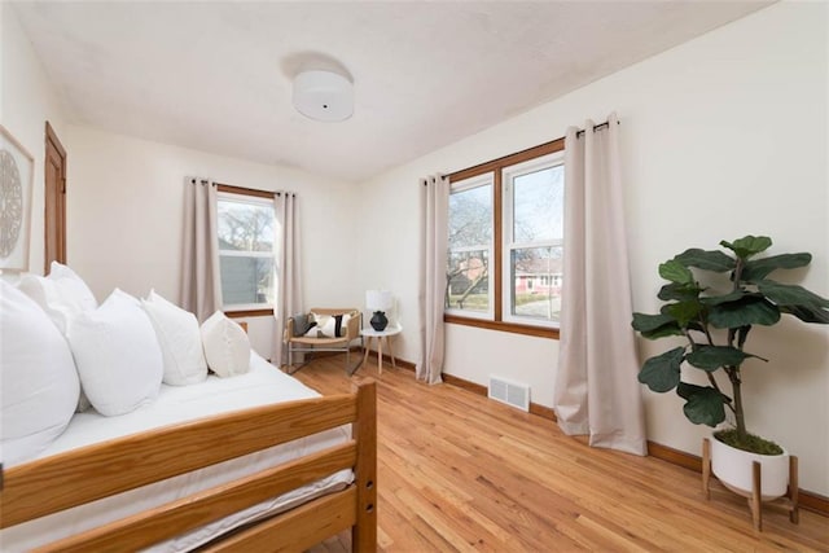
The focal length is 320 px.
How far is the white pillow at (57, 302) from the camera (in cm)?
131.7
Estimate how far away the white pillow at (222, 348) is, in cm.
175.8
